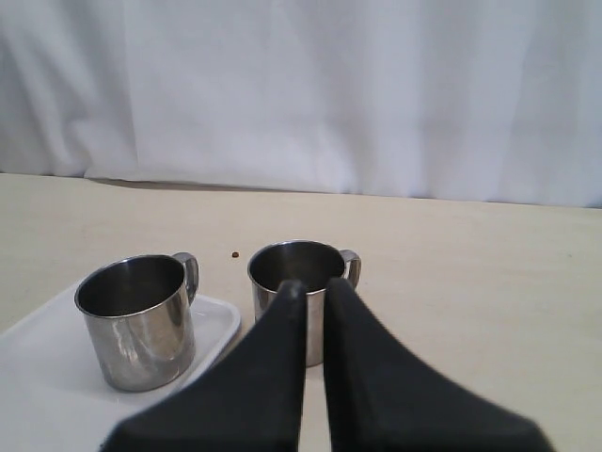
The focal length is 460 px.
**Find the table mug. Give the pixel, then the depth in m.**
column 302, row 264, 0.435 metres

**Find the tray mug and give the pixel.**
column 140, row 320

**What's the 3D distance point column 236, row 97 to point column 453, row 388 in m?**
0.669 metres

